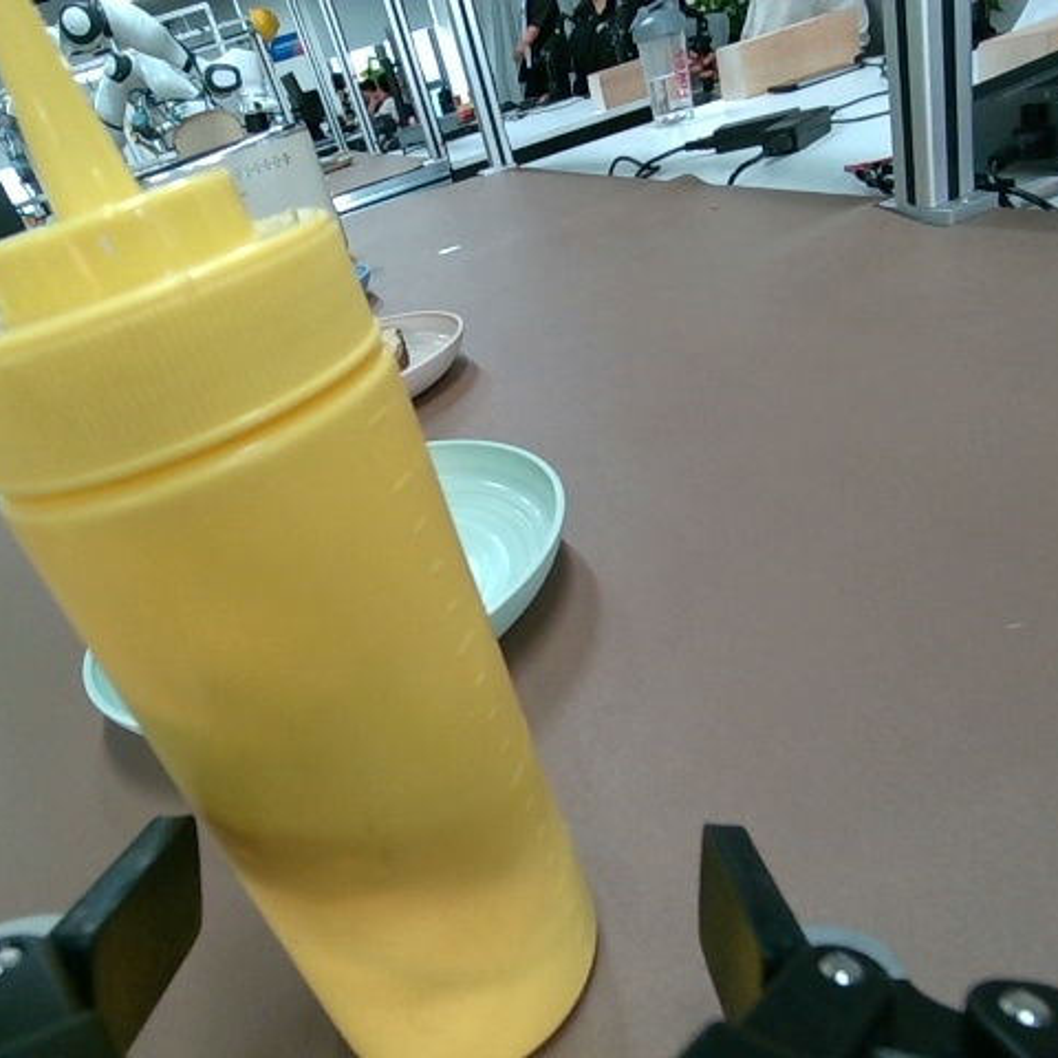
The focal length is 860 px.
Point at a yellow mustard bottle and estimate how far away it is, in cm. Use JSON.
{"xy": [179, 406], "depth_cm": 9.9}
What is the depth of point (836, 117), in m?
1.093
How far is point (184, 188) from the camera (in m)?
0.100
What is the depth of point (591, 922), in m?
0.189
